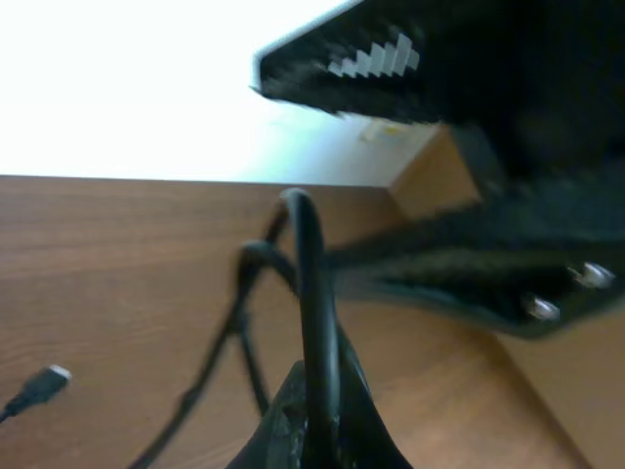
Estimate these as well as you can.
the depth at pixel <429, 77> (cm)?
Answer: The z-distance from the camera to pixel <429, 77> is 14.4 centimetres.
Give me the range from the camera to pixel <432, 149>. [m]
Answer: Measured from the camera, pixel <432, 149> is 0.995 metres away.
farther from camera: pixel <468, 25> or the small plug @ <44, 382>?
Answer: Out of pixel <468, 25> and the small plug @ <44, 382>, the one further from the camera is the small plug @ <44, 382>.
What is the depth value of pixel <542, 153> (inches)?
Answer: Pixel <542, 153> sits 4.6 inches from the camera.
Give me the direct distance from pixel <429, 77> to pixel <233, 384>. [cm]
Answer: Measured in 3D, the distance from pixel <429, 77> to pixel <233, 384> is 44.3 centimetres.
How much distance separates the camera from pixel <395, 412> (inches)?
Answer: Pixel <395, 412> is at a depth of 23.7 inches.
